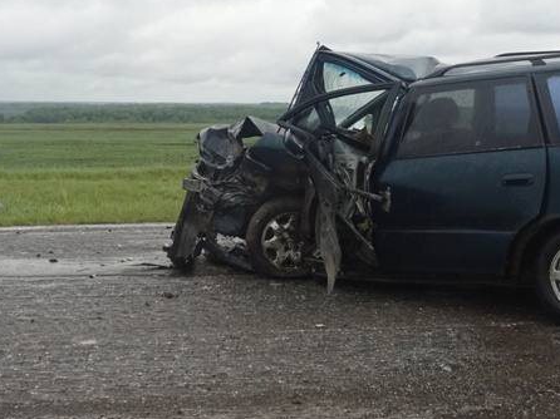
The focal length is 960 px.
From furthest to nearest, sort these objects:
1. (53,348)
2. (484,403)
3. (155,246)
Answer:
1. (155,246)
2. (53,348)
3. (484,403)

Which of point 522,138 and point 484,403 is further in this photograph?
point 522,138

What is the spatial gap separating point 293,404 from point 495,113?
2.78 m

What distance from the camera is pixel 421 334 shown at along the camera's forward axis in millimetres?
5827

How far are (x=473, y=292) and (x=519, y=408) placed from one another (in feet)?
8.14

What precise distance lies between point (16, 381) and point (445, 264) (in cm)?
303

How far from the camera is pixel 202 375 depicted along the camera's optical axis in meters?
4.98

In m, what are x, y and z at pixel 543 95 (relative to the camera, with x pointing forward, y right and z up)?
(6.28, 1.68, 0.73)

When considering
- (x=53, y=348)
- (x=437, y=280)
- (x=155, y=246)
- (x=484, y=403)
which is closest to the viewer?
(x=484, y=403)

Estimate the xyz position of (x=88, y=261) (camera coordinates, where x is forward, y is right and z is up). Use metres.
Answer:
(8.36, -1.68, -0.46)

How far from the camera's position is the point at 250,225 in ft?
24.3

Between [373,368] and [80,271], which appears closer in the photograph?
[373,368]

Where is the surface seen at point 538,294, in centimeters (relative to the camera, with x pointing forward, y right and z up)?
(619, 161, -52)

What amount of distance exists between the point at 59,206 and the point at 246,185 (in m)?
6.73

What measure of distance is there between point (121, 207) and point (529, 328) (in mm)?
7746

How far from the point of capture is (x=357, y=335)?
581 cm

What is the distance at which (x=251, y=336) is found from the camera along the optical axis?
5747 millimetres

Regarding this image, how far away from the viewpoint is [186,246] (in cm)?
767

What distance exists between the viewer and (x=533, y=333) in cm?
588

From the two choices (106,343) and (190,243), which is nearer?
(106,343)

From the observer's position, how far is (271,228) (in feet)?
24.3

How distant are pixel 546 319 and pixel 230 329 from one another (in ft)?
6.55

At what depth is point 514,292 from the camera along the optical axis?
6988 millimetres
